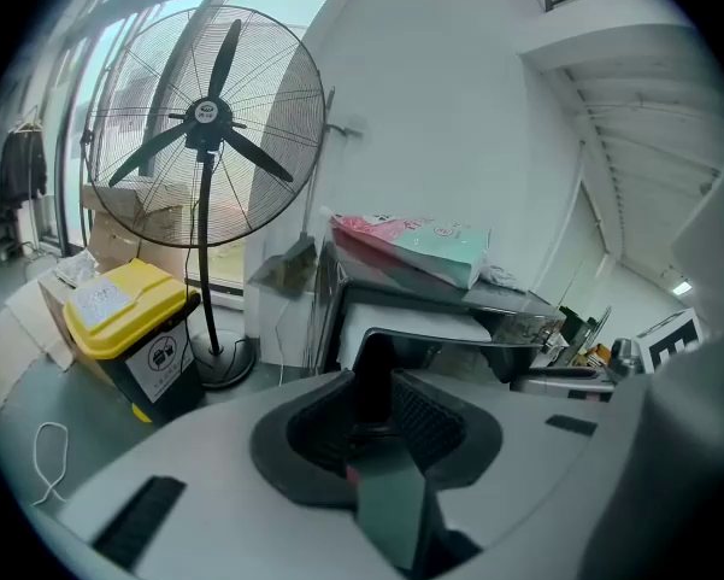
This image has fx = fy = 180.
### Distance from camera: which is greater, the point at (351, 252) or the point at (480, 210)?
the point at (480, 210)

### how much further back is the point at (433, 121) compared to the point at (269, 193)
8.6 centimeters

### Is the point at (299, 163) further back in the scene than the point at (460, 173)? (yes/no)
no

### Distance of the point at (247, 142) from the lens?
40.7 centimeters

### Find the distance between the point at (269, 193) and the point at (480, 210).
109.4 centimeters

